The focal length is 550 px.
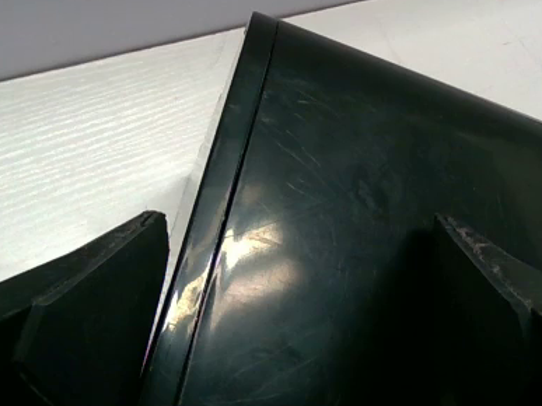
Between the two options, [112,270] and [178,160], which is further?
[178,160]

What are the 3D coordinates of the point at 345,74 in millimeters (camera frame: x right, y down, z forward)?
(21, -36, 153)

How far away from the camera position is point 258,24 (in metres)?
0.154

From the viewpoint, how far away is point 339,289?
132 millimetres

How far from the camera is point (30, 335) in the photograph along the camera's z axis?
8.5cm

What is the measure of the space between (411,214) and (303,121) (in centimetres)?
3.8

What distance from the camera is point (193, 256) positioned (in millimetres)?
125

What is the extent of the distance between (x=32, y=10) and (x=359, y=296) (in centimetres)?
23.0

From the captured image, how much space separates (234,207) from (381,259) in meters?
0.039

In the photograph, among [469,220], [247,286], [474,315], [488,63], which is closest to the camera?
[474,315]

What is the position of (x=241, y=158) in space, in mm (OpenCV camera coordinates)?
(-7, -11, 136)

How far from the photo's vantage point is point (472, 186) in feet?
0.495

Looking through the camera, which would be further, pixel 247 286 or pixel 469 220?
pixel 469 220

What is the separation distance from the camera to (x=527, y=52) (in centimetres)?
42.8

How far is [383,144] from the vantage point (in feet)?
0.487

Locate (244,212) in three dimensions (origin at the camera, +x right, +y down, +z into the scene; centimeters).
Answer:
(-0.6, 0.2, 13.2)

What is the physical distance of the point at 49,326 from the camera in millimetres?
90

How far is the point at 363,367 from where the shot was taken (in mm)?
128

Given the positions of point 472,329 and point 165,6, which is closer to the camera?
point 472,329

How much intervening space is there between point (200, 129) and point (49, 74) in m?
0.091

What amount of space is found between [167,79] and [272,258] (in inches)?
9.27

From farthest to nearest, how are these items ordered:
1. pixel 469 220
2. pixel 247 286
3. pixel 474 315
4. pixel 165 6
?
pixel 165 6 > pixel 469 220 > pixel 247 286 > pixel 474 315

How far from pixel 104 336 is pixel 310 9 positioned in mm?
323
